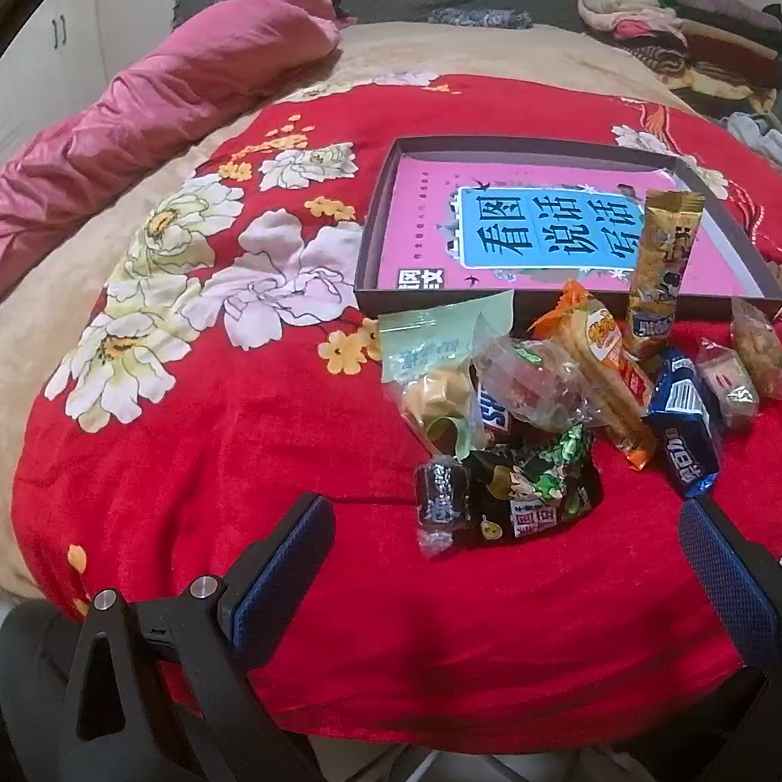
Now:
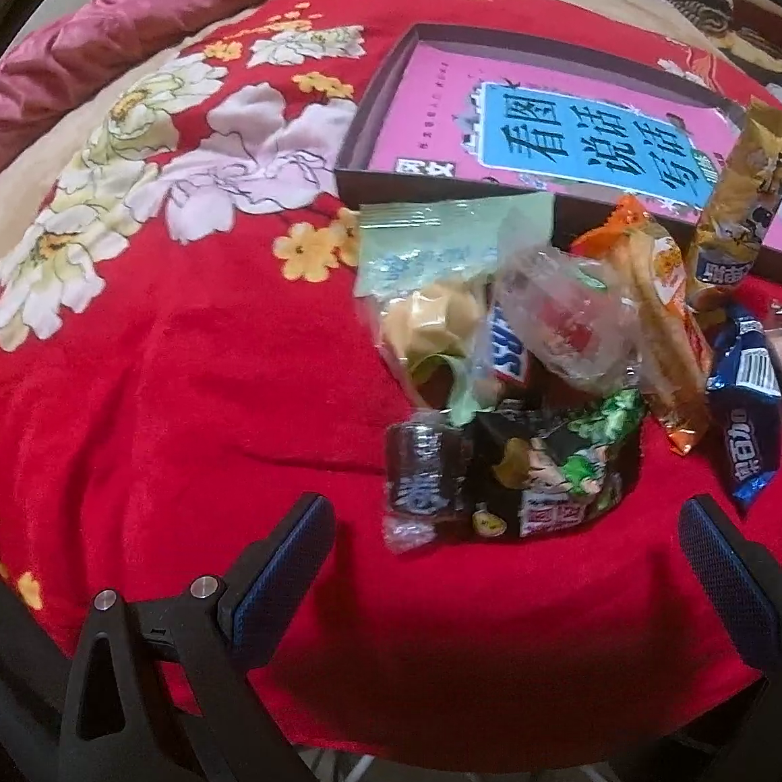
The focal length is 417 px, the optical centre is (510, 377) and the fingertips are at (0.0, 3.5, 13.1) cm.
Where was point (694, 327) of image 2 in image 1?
[635, 372]
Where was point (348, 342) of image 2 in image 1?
[381, 414]
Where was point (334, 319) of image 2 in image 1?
[369, 400]
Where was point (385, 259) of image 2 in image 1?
[400, 353]
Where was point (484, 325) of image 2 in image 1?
[474, 394]
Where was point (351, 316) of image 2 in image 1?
[381, 396]
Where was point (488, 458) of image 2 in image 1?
[483, 481]
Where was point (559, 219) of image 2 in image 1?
[521, 309]
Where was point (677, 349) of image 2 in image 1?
[617, 392]
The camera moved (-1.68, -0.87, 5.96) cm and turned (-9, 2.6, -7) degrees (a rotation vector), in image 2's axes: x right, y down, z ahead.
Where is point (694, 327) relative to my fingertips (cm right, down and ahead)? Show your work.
Same point in image 1: (635, 372)
Lens distortion: too large to triangulate
Depth ≈ 16.4 cm
Right of the camera ≈ 7.8 cm
Down from the camera ≈ -2.1 cm
From the fingertips = (right, down, depth) − fingertips = (7.8, -2.1, 16.4) − (0.0, 3.5, 13.1) = (7.8, -5.6, 3.3) cm
Is that point where the fingertips would close? no
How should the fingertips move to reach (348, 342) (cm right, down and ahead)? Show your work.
Same point in image 1: (381, 414)
Lens distortion: too large to triangulate
Depth ≈ 13.9 cm
Right of the camera ≈ -5.7 cm
Down from the camera ≈ -1.2 cm
From the fingertips = (right, down, depth) − fingertips = (-5.7, -1.2, 13.9) − (0.0, 3.5, 13.1) = (-5.7, -4.7, 0.8) cm
Is that point where the fingertips would close? no
